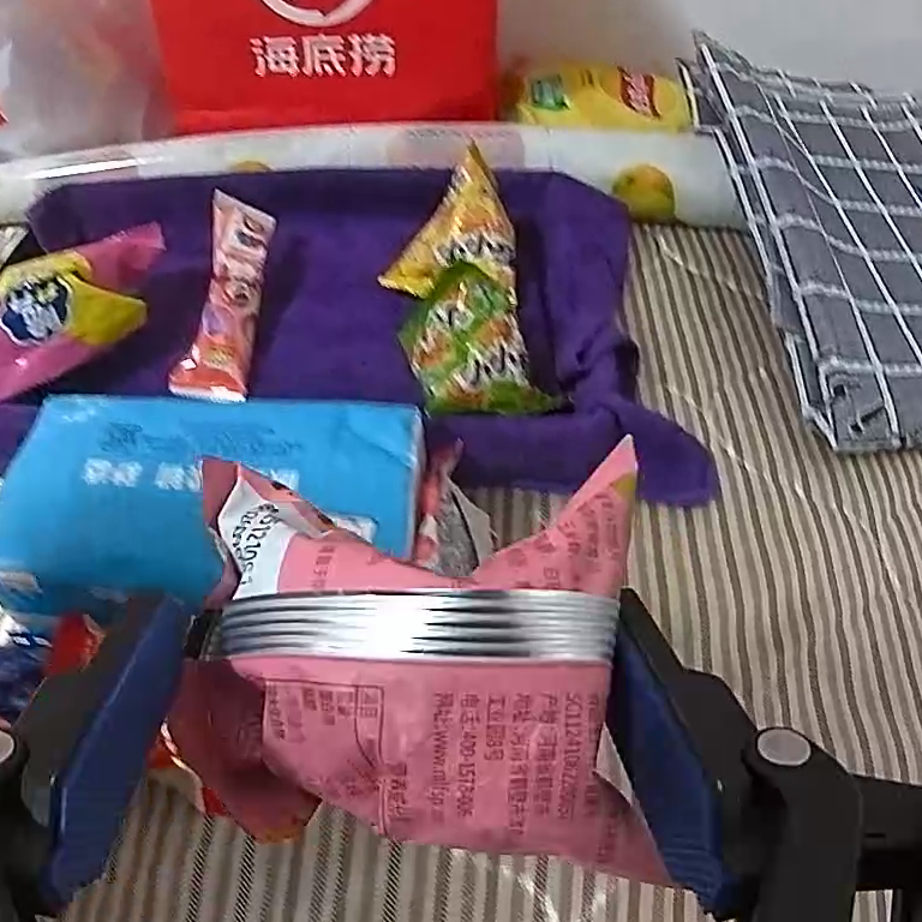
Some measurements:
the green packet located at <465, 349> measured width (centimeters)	4.8
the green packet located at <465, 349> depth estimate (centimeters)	30.7
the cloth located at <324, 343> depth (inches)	14.7
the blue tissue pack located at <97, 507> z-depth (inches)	9.5
